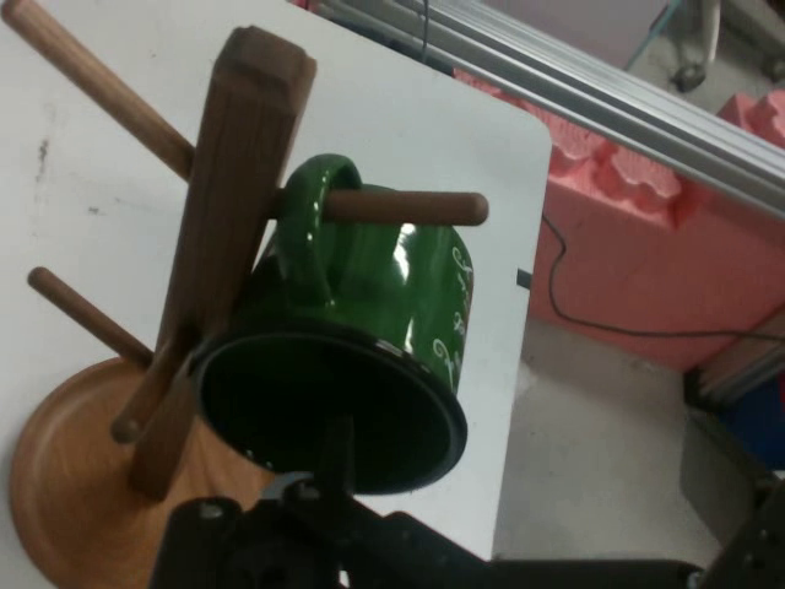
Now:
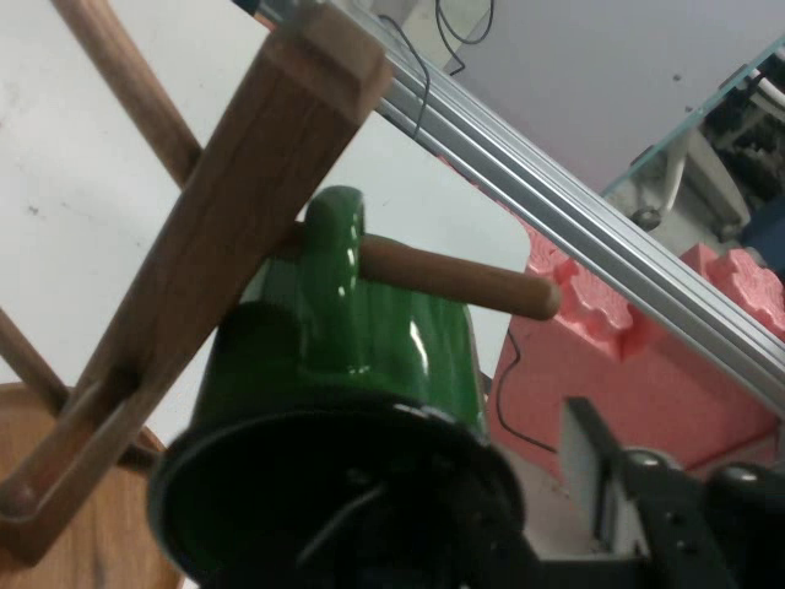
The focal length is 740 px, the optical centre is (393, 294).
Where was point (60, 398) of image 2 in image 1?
[148, 360]
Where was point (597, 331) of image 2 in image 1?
[647, 205]
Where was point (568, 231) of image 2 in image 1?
[595, 113]
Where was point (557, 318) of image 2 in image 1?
[603, 200]
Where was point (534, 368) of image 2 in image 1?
[591, 254]
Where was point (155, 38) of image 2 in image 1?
[159, 27]
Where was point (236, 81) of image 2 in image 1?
hidden
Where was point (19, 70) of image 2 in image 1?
[49, 88]
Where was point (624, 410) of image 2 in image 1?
[689, 275]
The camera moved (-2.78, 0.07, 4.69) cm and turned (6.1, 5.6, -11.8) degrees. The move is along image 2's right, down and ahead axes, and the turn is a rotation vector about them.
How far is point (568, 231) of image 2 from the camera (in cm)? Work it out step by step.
In image 1: (595, 113)
Lens distortion: small
Corrected for the turn = (595, 113) rotated by (-6.1, -5.6, 11.8) degrees = (540, 233)
Shift in x = 540 - 568 = -28 px
Pixels from centre = 540 - 393 = 147 px
Depth = (focal length * move right - pixels from centre * move ahead) / shift = (740 * (-2.78) - 147 * 4.69) / (-28) = (-2057.2 - 689.43) / (-28) = -2746.63 / (-28) = 98.1 cm
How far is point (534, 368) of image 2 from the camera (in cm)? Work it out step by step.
In image 1: (591, 254)
Lens distortion: small
Corrected for the turn = (591, 254) rotated by (-6.1, -5.6, 11.8) degrees = (512, 366)
Shift in x = 512 - 534 = -22 px
Pixels from centre = 512 - 393 = 119 px
Depth = (focal length * move right - pixels from centre * move ahead) / shift = (740 * (-2.78) - 119 * 4.69) / (-22) = (-2057.2 - 558.11) / (-22) = -2615.31 / (-22) = 118.9 cm
